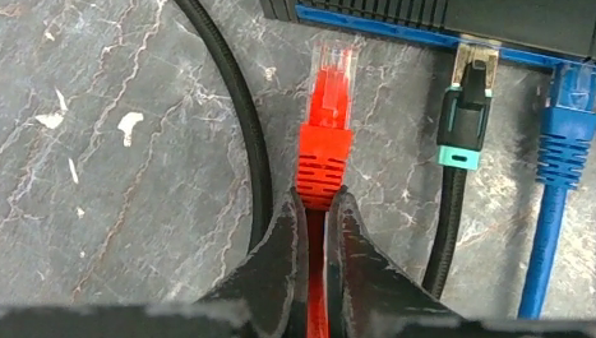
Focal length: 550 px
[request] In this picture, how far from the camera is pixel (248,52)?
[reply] The camera is 7 in from pixel (248,52).
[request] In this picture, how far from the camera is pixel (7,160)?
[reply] The camera is 7 in from pixel (7,160).
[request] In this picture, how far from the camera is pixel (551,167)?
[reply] The camera is 6 in from pixel (551,167).
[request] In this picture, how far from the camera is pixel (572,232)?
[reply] The camera is 6 in from pixel (572,232).
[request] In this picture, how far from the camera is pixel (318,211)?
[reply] The camera is 5 in from pixel (318,211).
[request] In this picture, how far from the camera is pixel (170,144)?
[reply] The camera is 7 in from pixel (170,144).
